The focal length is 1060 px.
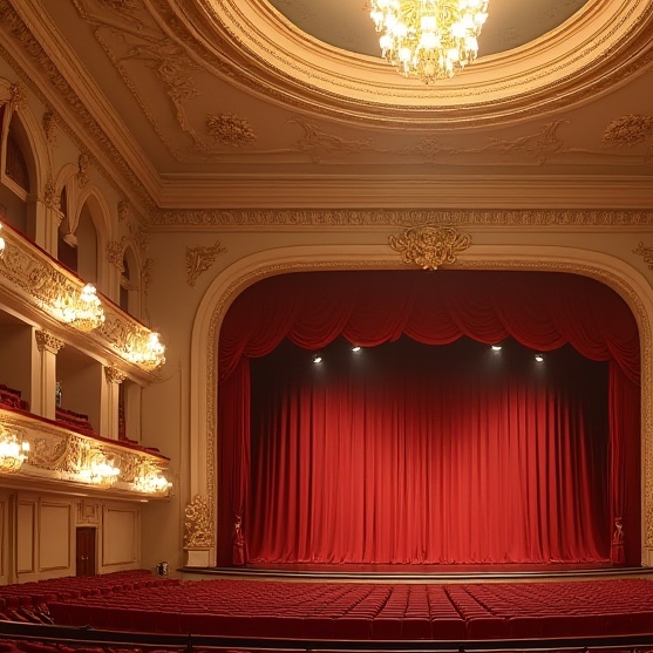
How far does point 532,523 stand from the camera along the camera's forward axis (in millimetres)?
24026

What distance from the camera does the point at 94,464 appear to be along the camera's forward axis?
16422mm

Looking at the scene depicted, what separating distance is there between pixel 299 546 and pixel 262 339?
5.46m

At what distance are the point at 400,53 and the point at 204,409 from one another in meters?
9.98

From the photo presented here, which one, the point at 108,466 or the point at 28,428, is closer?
the point at 28,428

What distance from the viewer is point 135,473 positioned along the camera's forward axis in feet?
61.2

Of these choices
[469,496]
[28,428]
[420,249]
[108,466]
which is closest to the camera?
[28,428]

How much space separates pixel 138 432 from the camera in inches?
815

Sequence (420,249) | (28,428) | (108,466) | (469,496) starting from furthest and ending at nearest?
(469,496), (420,249), (108,466), (28,428)

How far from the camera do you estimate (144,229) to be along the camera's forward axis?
2124 cm

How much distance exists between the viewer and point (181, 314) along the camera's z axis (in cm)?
2110

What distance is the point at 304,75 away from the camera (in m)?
16.3

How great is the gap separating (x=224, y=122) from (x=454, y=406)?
32.3 ft

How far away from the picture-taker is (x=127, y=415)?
20.4 m

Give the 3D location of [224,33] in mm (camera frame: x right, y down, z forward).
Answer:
(-1409, -4069, 14707)

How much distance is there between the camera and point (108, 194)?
18930 millimetres

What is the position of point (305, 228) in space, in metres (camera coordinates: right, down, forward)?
(-0.41, -1.95, 20.96)

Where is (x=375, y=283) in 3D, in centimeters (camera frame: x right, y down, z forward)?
(102, -90, 2186)

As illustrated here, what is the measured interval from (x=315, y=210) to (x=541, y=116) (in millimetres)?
5313

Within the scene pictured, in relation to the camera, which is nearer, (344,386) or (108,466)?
(108,466)

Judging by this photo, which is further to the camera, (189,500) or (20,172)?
(189,500)

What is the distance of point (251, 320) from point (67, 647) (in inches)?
576

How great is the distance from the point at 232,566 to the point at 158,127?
8553 millimetres
